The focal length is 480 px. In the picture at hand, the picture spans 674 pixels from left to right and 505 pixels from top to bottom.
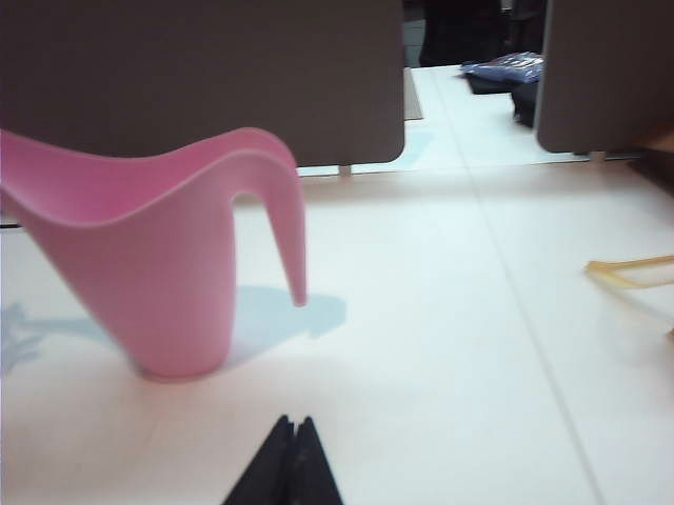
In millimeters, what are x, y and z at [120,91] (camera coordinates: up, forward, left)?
(253, 760, 351)

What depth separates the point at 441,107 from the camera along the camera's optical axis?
1.09 metres

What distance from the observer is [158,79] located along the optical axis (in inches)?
29.40

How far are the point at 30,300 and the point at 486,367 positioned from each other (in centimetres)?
52.7

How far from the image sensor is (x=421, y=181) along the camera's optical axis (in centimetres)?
77.7

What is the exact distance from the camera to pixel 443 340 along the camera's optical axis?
467mm

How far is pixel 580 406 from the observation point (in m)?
0.39

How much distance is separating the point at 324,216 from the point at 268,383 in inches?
12.49

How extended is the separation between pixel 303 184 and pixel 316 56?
200 millimetres

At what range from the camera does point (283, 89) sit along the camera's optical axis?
2.452 feet

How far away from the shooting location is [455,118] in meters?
1.02

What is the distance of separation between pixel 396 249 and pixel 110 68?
20.77 inches

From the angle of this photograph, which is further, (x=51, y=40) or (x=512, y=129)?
(x=512, y=129)

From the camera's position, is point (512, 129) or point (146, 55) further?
point (512, 129)

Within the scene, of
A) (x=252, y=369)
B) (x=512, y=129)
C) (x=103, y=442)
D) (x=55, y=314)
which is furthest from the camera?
(x=512, y=129)

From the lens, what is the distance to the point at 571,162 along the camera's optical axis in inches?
31.18

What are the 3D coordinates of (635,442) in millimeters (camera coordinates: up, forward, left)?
(-144, 362, -220)

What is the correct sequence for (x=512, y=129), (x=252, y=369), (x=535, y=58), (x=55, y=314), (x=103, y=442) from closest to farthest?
(x=103, y=442) → (x=252, y=369) → (x=55, y=314) → (x=512, y=129) → (x=535, y=58)

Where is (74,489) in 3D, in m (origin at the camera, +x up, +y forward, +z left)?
(-0.181, 0.364, 0.204)

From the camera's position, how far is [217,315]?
0.41 meters

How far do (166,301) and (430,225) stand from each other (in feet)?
1.27

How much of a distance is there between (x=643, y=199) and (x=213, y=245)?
1.987 feet

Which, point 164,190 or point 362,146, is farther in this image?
point 362,146
